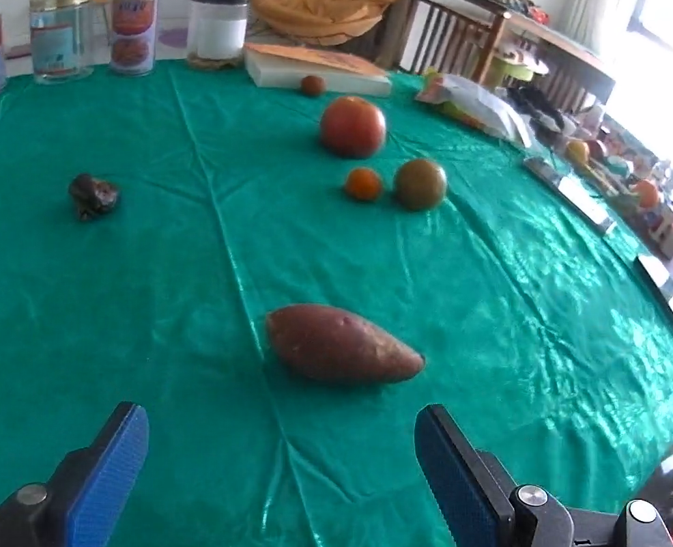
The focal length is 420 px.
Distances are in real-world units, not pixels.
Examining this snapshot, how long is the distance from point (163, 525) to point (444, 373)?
186mm

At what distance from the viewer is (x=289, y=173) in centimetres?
37.2

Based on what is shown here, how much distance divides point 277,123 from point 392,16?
2.32 meters

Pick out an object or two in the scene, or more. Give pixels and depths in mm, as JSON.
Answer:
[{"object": "small orange fruit", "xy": [364, 184], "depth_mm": 358}, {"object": "sweet potato", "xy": [339, 351], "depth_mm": 209}, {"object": "green tablecloth", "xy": [80, 337], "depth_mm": 203}, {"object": "large red tomato", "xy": [353, 125], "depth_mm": 391}, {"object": "green-red tomato", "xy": [421, 184], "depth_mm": 366}, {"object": "tiny red fruit", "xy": [313, 85], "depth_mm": 514}]

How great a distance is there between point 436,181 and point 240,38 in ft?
1.19

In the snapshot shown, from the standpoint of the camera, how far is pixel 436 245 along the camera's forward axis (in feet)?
1.16

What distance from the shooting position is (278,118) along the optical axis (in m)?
0.45

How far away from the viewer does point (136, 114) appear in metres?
0.39

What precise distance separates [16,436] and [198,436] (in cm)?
9.6

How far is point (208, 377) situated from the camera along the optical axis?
21.2cm

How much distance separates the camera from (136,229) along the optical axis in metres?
0.27

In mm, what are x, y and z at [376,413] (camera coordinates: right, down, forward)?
(23, 77, 225)

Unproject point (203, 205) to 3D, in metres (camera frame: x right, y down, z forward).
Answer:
(-0.101, -0.053, 0.310)

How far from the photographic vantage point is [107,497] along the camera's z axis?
7.4 cm

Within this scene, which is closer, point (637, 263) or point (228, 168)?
point (228, 168)

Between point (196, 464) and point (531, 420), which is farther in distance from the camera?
point (531, 420)

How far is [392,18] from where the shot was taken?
7.342 ft

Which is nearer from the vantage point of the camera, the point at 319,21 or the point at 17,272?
the point at 17,272
